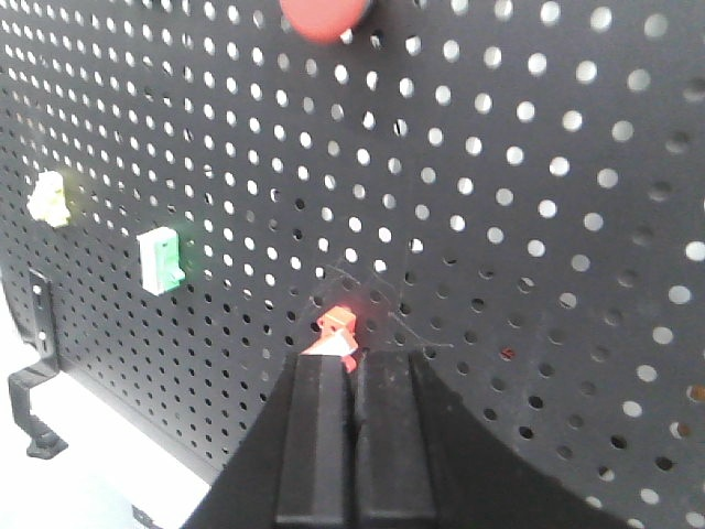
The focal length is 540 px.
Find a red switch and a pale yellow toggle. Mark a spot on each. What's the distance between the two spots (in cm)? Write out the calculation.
Red switch: at (336, 332), depth ≈ 25.5 cm
Pale yellow toggle: at (50, 198), depth ≈ 37.8 cm
Difference in the image plane ≈ 21.3 cm
Depth difference = 37.8 − 25.5 = 12.3 cm
Distance = √(difference in the image plane² + depth difference²) = √(21.3² + 12.3²) = 24.6 cm
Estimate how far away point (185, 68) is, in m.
0.28
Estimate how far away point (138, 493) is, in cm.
39.9
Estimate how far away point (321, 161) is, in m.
0.25
